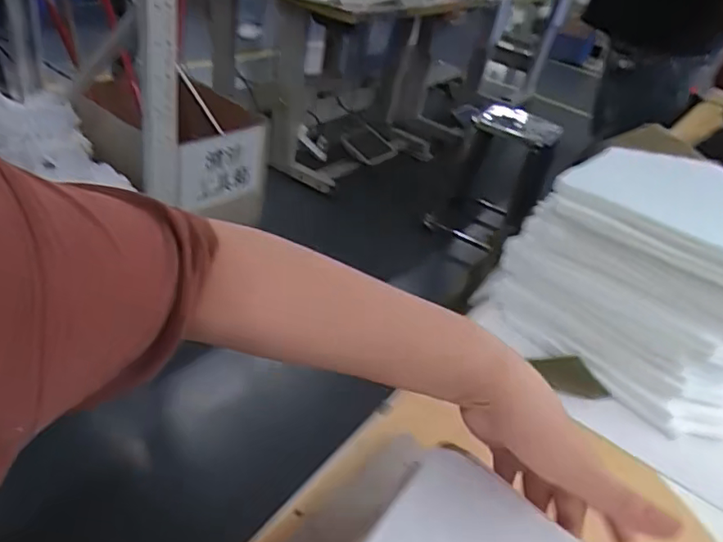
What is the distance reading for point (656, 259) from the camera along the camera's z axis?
511mm

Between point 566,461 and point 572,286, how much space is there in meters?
0.27

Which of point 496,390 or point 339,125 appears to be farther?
point 339,125

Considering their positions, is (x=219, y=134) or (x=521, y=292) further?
(x=219, y=134)

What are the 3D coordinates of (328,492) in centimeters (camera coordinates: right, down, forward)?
(-2.5, 16.8, 42.3)

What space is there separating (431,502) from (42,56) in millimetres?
1711

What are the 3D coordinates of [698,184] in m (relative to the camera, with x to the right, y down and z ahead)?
(0.354, -0.090, 0.626)

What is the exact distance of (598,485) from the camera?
32.2 cm

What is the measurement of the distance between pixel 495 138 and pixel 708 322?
6.167ft

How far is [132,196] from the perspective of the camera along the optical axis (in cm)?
31.9

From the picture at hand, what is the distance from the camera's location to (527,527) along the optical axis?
0.34 m

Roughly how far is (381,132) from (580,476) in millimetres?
2598

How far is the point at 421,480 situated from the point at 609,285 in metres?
0.30

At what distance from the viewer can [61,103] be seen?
1.56 metres

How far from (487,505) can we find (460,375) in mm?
79

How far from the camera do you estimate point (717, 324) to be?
0.50 metres

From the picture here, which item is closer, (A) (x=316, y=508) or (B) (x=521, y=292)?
(A) (x=316, y=508)

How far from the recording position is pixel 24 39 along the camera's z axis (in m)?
1.52

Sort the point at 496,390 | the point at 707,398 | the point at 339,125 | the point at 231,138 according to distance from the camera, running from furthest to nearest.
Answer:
the point at 339,125 > the point at 231,138 > the point at 707,398 > the point at 496,390

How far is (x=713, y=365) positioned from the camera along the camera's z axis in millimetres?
507

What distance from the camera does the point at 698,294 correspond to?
50.1 centimetres

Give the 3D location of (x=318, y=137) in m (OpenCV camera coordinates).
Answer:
(-0.186, -0.564, 2.410)

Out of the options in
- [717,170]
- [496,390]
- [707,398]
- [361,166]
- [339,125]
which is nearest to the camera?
[496,390]
